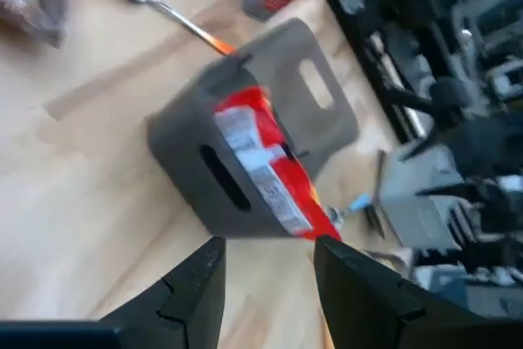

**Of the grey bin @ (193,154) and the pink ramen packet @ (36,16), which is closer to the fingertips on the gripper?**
grey bin

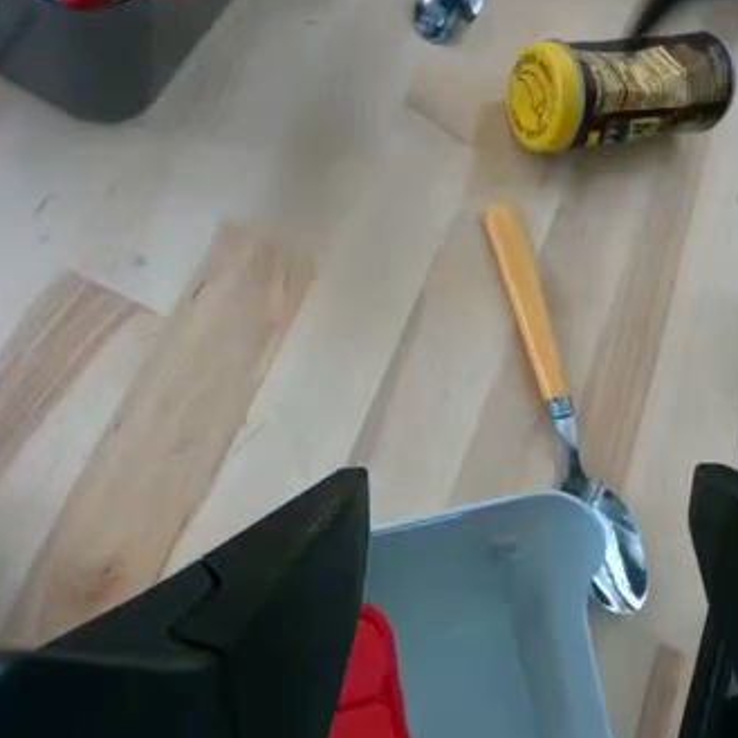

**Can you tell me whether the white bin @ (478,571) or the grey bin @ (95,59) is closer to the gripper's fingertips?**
white bin

